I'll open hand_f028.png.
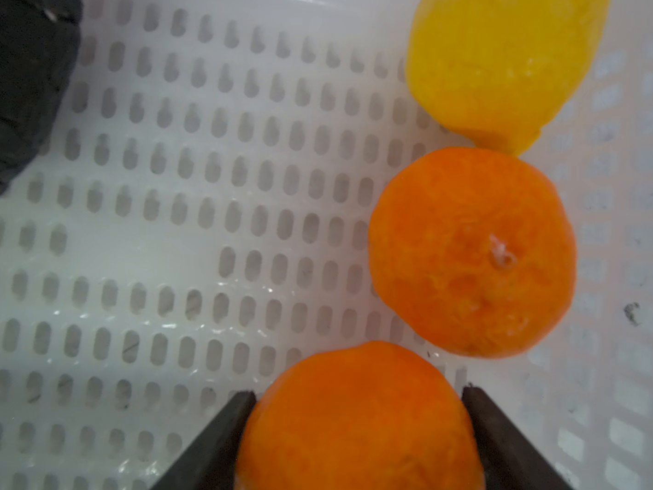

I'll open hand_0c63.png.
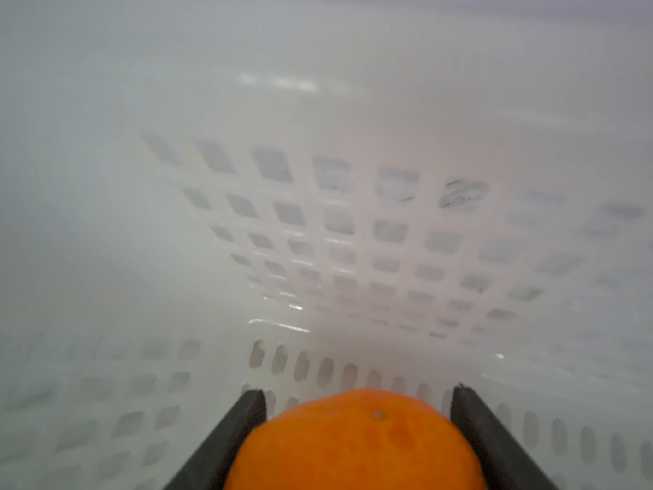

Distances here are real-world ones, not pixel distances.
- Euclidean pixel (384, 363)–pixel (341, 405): 56mm.
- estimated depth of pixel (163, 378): 112mm.
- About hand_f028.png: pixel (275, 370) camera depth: 121mm.
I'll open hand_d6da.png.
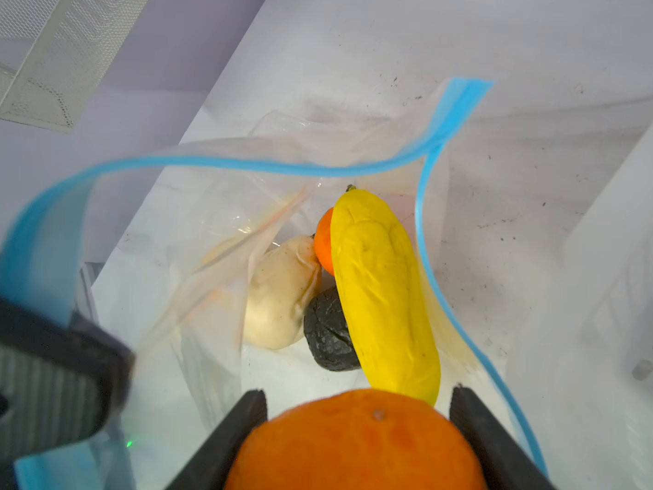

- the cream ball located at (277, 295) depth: 229mm.
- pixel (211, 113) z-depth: 465mm.
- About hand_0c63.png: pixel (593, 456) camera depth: 103mm.
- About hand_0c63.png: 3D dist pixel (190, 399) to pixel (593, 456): 145mm.
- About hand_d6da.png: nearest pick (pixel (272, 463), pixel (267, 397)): Pixel (272, 463).
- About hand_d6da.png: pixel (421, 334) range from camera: 157mm.
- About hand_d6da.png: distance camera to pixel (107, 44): 320mm.
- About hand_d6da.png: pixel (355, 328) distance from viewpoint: 170mm.
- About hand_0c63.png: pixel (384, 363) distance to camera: 123mm.
